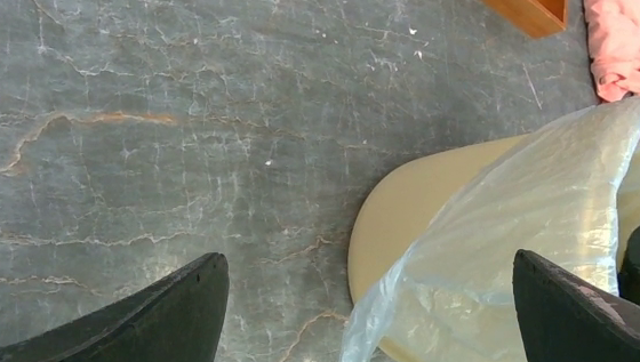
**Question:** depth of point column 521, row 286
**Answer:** 5.2 inches or so.

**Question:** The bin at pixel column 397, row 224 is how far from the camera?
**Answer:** Depth: 15.8 inches.

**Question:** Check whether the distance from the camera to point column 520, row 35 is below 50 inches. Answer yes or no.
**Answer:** yes

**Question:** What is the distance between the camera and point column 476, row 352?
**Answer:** 10.4 inches or so.

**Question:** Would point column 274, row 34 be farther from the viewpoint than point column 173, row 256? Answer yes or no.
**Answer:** yes

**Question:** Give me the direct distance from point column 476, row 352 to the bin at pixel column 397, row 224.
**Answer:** 6.0 inches or so.

